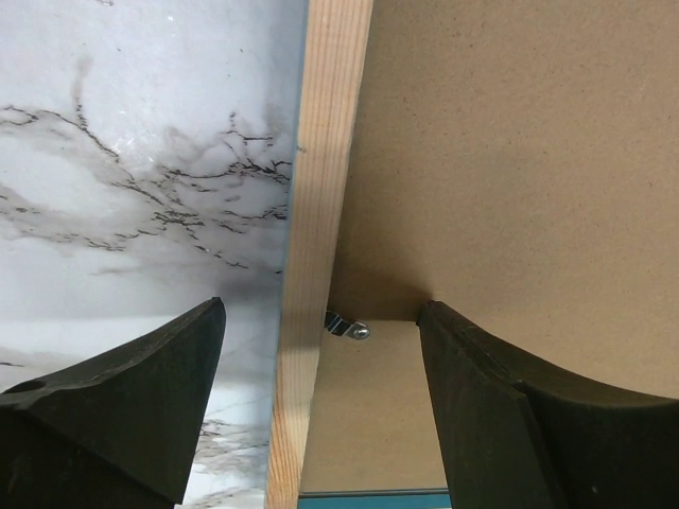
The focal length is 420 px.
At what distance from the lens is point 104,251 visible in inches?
5.39

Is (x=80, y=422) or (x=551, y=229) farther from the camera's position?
(x=551, y=229)

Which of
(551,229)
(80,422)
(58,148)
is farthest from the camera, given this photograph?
(551,229)

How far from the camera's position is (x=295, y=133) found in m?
0.123

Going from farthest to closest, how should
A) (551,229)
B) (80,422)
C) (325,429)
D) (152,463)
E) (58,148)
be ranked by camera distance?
(325,429)
(551,229)
(58,148)
(152,463)
(80,422)

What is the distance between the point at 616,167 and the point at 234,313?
14.3cm

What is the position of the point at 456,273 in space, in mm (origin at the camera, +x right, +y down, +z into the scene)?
(42, 5, 154)

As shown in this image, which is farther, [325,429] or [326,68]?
[325,429]

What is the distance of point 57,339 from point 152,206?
70mm

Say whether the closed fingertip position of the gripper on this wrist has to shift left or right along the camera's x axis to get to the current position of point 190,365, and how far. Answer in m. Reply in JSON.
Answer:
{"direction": "left", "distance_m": 0.036}

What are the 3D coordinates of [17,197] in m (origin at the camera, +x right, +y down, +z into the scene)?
(-0.098, -0.019, 0.124)

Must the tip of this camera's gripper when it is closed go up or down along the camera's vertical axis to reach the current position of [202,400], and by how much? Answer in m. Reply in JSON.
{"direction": "down", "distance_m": 0.024}

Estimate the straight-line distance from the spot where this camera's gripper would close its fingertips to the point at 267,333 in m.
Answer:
0.029

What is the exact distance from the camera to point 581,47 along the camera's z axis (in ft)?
0.385

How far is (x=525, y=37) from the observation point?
115 millimetres

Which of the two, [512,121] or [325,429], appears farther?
[325,429]

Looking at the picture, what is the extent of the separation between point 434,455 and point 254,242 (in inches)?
5.80

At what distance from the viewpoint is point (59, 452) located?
62 mm

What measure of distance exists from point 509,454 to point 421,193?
0.084 meters

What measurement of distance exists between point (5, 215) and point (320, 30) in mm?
111

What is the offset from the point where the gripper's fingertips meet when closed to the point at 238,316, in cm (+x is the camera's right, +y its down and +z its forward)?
(-3.3, 0.3, 0.8)

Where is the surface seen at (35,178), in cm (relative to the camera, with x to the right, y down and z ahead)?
(-9.1, -2.4, 12.2)

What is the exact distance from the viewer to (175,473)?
0.106m

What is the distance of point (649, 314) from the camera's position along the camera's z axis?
0.173m

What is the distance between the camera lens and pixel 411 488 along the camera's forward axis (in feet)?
0.732

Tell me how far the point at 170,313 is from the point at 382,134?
9.9 cm

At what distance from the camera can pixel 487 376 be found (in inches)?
3.31
